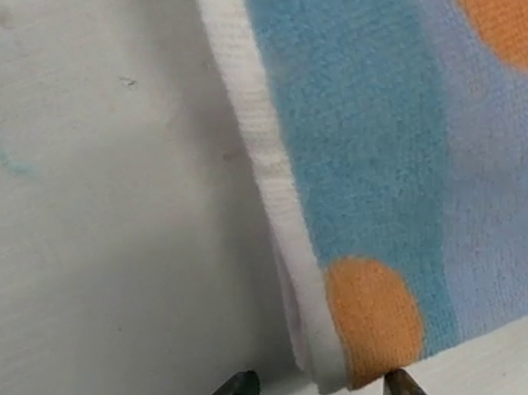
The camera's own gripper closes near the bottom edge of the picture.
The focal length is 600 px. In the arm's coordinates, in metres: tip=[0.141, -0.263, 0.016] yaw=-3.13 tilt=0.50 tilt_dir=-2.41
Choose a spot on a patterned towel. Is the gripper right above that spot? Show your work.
Patterned towel: at (490, 96)
Where the gripper would land: (321, 377)
Offset right in the picture: about 0.040 m
Offset up in the picture: about 0.065 m
Picture right, in the arm's axes = (cos(yaw), sin(yaw)) = (cos(-3.13), sin(-3.13)) = (-1.000, -0.012)
Picture up, in the arm's axes = (-sin(yaw), cos(yaw)) = (0.012, -1.000)
Move = offset right * picture right + offset up * picture up = 0.040 * (-1.000, -0.012) + 0.065 * (0.012, -1.000) = (-0.039, -0.065) m
New position = tip + move = (0.141, -0.263) + (-0.039, -0.065) = (0.102, -0.328) m
Distance to move = sqrt((-0.039)^2 + (-0.065)^2) = 0.076 m
Lined up (within 0.02 m)? 0.076 >= 0.02, so no
